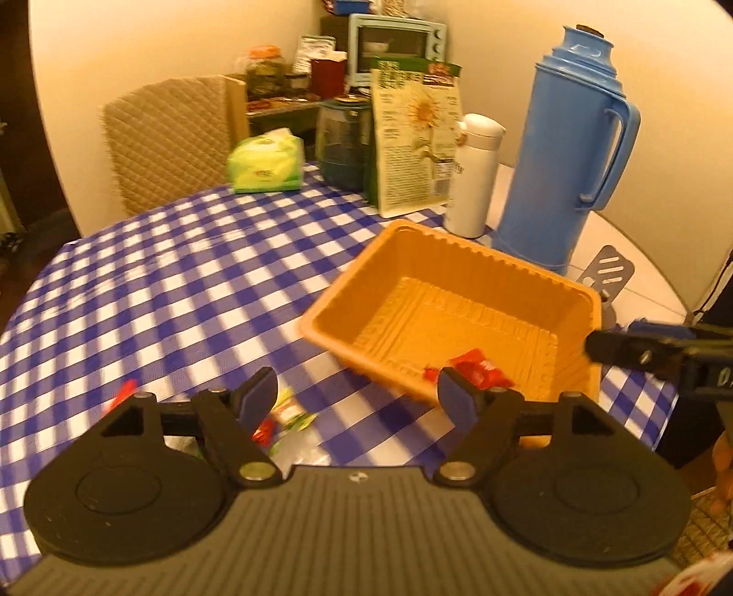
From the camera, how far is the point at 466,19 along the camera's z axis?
1011 mm

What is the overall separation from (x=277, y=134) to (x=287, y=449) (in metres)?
0.543

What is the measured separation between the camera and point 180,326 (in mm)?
370

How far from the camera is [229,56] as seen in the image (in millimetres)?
1030

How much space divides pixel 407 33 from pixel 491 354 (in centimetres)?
131.8

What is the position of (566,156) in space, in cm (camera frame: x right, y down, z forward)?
(25.4, -16.3, 33.7)

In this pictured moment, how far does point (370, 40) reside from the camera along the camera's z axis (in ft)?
3.433

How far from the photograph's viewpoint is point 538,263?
0.439 meters

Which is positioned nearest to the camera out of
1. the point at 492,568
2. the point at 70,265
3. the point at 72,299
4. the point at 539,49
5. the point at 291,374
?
the point at 492,568

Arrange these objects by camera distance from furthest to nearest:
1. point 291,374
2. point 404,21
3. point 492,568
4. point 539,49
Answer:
point 404,21 → point 539,49 → point 291,374 → point 492,568

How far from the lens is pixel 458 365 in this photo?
32.3 centimetres

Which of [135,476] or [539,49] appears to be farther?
[539,49]

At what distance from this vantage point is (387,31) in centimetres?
103.4

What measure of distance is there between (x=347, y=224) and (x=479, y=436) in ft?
1.597

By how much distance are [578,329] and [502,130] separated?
11.24 inches

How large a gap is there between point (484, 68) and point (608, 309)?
1.134 metres

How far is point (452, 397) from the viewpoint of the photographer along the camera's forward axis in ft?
0.386

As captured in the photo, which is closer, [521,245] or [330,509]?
[330,509]

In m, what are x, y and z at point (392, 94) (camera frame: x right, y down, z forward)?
(0.055, -0.311, 0.478)

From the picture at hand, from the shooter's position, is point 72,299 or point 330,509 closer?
point 330,509

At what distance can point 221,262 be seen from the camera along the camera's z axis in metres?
0.459

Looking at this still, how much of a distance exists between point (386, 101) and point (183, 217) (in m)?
0.407

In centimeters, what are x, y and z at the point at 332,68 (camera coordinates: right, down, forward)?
(-8.4, -74.7, 97.5)
